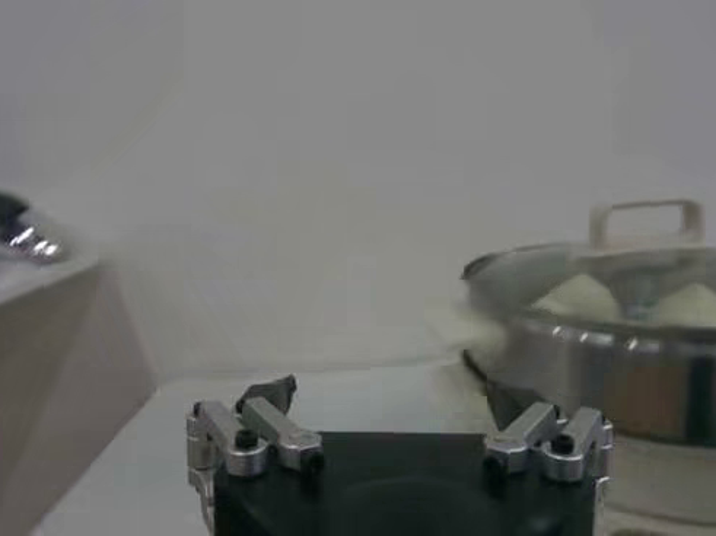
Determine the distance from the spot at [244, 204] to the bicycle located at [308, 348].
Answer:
bicycle not found
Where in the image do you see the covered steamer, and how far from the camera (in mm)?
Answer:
[664, 364], 259 mm
